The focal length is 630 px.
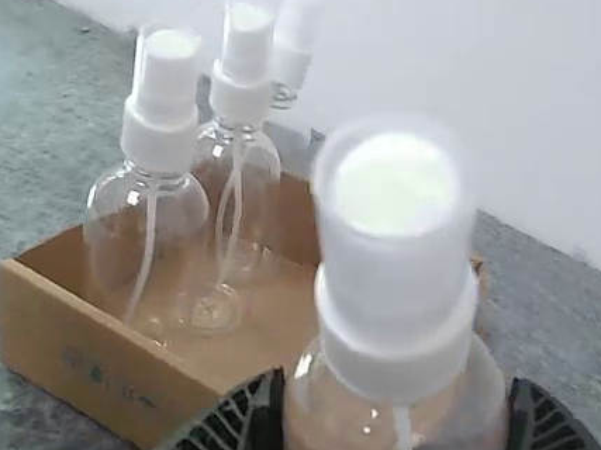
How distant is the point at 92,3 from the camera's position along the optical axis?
2.041ft

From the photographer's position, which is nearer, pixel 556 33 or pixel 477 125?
pixel 556 33

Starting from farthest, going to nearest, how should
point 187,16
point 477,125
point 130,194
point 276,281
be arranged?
1. point 187,16
2. point 477,125
3. point 276,281
4. point 130,194

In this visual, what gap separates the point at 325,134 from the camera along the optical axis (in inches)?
21.33

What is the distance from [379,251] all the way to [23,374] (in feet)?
0.747

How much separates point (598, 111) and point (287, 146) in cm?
22.7

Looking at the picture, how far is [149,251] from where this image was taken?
0.223 metres

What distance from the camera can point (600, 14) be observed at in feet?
1.317

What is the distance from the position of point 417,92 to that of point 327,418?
16.10 inches

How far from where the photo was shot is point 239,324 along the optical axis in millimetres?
318

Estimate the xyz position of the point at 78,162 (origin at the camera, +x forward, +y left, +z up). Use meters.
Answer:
(0.410, 0.136, 0.038)

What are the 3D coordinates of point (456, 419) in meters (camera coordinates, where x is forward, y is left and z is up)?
(0.106, -0.027, -0.034)

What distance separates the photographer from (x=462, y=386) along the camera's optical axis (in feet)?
0.352

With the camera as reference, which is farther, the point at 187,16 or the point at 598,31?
the point at 187,16

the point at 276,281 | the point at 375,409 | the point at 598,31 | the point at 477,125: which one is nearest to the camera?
the point at 375,409

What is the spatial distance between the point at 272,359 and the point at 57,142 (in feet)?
0.714

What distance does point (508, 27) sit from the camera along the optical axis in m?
0.434

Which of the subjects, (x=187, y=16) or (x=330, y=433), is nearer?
(x=330, y=433)

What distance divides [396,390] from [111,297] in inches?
6.30

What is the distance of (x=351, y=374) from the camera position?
0.326 ft

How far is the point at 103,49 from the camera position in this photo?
0.569 meters

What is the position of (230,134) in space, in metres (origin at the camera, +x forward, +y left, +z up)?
(0.258, 0.028, 0.036)
